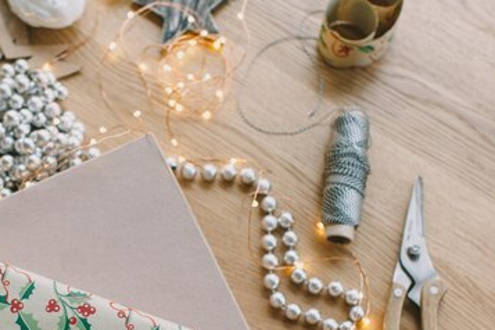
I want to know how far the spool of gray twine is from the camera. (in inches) 40.1 inches from the camera.
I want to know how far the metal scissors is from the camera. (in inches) 39.9 inches from the camera.
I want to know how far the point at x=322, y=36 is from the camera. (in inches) 41.5 inches from the camera.
